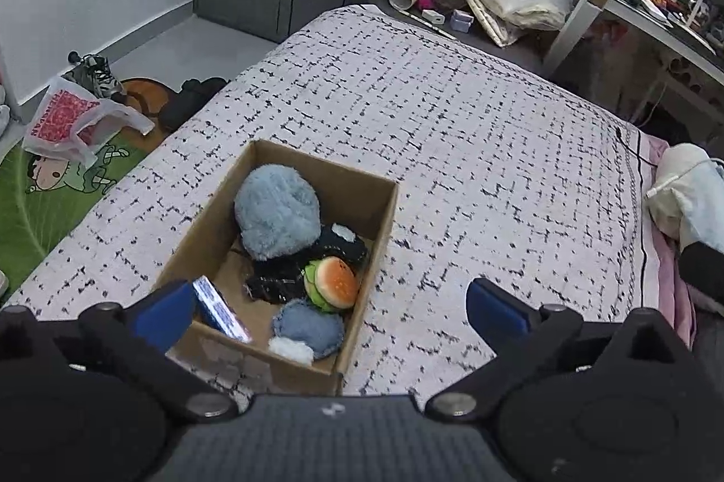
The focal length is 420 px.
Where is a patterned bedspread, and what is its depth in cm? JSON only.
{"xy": [522, 188], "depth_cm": 51.8}
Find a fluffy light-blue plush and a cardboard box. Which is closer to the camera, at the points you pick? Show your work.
Fluffy light-blue plush: pixel (275, 206), depth ≈ 35.6 cm
Cardboard box: pixel (356, 199), depth ≈ 41.2 cm
Depths: 35.6 < 41.2
Answer: fluffy light-blue plush
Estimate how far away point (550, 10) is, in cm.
81.5
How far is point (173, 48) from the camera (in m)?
1.46
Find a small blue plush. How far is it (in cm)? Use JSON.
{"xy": [300, 321], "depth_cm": 35.0}
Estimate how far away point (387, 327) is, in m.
0.38
